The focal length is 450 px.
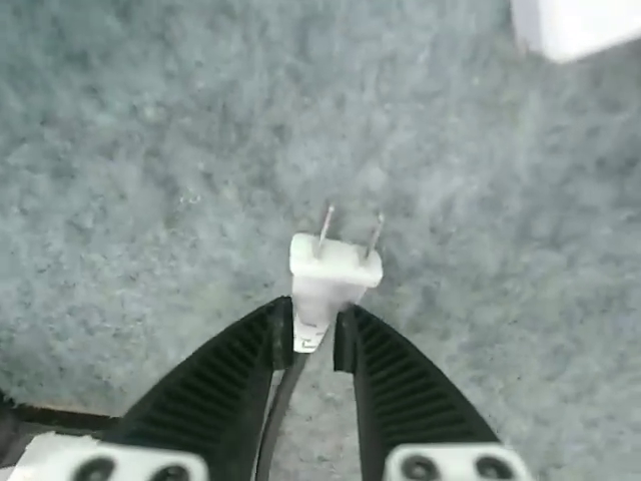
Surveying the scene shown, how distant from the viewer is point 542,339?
0.439ft

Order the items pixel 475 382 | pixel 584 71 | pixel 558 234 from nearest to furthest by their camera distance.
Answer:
pixel 584 71 → pixel 558 234 → pixel 475 382

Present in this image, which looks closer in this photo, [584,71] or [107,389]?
[584,71]

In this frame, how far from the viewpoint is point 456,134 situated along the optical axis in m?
0.103

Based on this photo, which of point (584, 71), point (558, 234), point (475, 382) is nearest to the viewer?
point (584, 71)

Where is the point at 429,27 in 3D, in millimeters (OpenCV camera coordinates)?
(20, -43, 92)

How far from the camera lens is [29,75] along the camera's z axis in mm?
103

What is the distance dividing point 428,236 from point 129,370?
0.360 feet

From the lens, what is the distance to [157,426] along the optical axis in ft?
0.270

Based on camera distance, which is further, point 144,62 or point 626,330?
point 626,330

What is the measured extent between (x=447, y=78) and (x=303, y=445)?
137 millimetres

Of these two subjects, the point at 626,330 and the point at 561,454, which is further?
the point at 561,454

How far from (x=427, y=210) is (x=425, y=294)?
1.05 inches

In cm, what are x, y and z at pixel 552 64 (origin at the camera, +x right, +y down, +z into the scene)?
(4.6, -3.7, 9.4)

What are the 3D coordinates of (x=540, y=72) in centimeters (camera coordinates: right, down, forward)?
(4.4, -3.5, 9.5)

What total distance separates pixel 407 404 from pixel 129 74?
3.64 inches

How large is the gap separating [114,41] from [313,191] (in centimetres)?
5.4

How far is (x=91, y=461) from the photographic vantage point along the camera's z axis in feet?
0.234

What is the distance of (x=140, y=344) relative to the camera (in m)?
0.147

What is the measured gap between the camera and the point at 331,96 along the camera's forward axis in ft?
0.330

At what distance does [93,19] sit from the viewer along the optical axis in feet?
0.312

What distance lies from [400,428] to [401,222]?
0.167 feet

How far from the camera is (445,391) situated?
0.306ft
